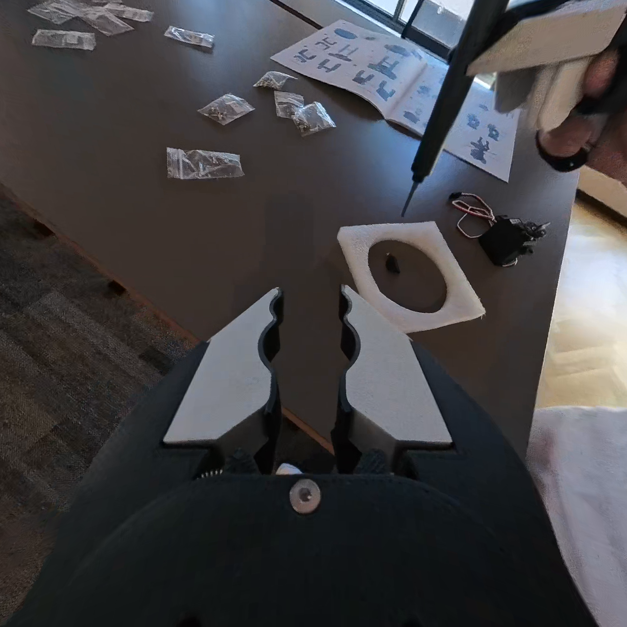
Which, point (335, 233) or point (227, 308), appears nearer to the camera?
point (227, 308)

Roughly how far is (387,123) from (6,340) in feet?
5.14

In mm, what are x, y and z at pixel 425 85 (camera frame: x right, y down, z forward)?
(206, -421, 484)

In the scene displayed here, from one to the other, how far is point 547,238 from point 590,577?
354 millimetres

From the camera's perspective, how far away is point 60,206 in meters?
0.22

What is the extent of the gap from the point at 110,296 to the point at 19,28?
1.13 m

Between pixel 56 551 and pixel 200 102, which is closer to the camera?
pixel 56 551

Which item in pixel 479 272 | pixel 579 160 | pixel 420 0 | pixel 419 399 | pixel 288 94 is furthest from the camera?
pixel 420 0

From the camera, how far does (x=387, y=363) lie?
85 mm

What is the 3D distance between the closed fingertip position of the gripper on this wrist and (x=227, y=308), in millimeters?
94

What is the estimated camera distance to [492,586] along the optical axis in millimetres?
40

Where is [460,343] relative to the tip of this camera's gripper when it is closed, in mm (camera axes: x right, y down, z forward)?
(140, 43, 96)

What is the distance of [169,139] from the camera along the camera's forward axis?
0.940 ft

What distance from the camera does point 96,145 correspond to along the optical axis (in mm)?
261

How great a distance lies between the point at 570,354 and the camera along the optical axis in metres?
1.69

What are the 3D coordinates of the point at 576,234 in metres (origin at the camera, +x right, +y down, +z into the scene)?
(2.337, -0.698, 2.337)

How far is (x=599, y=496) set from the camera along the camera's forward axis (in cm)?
19.8

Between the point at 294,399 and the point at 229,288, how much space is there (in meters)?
0.11

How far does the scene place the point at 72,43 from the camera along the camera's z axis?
1.048 ft

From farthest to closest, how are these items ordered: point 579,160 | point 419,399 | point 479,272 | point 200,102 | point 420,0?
point 420,0
point 200,102
point 479,272
point 579,160
point 419,399

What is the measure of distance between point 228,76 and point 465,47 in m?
0.35

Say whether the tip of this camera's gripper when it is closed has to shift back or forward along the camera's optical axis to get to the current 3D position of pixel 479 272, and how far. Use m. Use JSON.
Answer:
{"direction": "forward", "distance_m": 0.145}

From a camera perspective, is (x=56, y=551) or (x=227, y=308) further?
(x=227, y=308)

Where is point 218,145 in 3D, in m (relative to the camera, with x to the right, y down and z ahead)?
(-0.108, -0.191, 0.299)

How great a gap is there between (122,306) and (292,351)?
1.34m

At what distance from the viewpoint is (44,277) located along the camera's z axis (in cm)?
120.9

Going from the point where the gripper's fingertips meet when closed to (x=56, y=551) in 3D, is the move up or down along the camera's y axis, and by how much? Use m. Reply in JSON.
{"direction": "down", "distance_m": 0.057}
